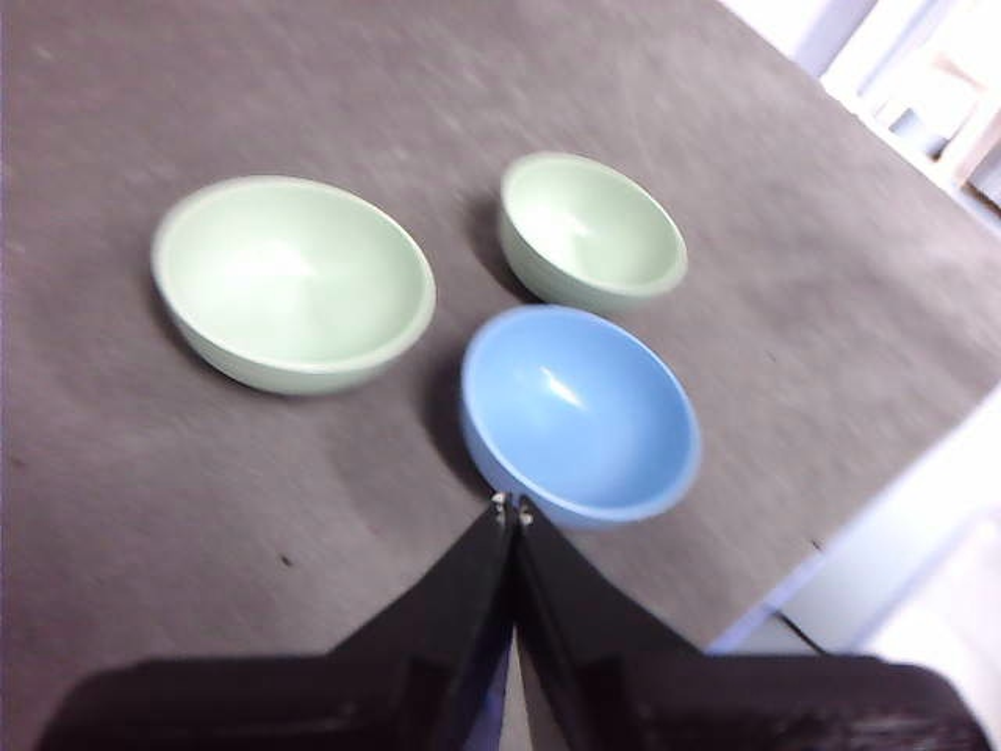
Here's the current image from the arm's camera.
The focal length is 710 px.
- the blue bowl at (x=579, y=421) / the green bowl at (x=290, y=282) distance: 19.5 cm
- object width the green bowl at (x=290, y=282): 13.9 cm
